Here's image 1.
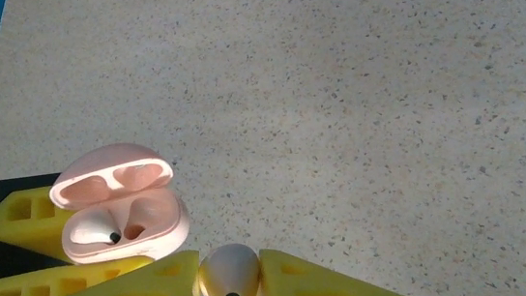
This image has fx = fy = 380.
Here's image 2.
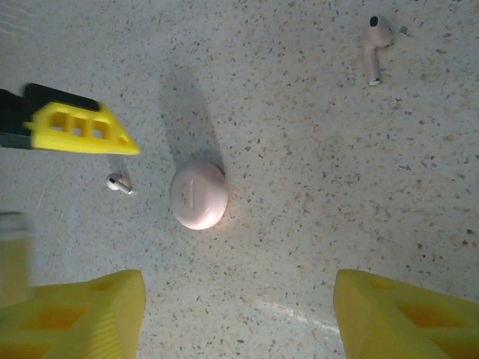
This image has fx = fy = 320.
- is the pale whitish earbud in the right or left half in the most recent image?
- right
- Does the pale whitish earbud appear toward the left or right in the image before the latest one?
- left
